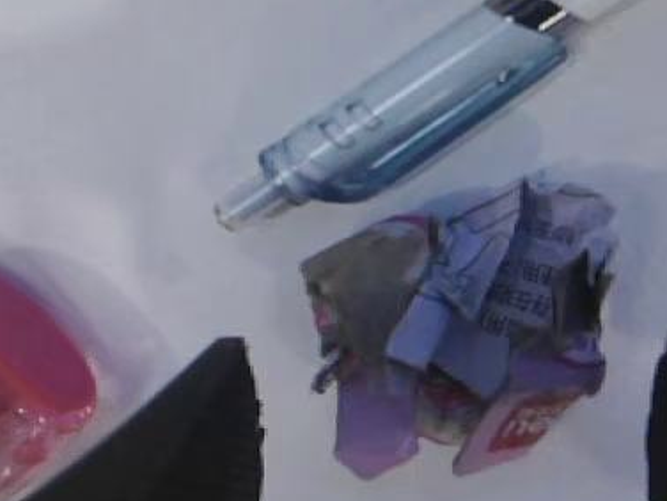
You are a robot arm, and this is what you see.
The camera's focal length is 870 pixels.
Q: In the robot's wrist image, does the tool tip move up or down to aim at the blue-grey pen seen at (387, 128)? Reply in plain English.
A: Up.
Q: Robot, how far forward along the approach axis is the blue-grey pen seen at (387, 128) from your fingertips? Measure in millimetres. Reply in plain English.
A: Approximately 23 millimetres.
Q: Exercise: find the lateral displacement from the fingertips to the blue-grey pen seen at (387, 128). Measure in millimetres. Reply in plain English.
A: 9 millimetres left.
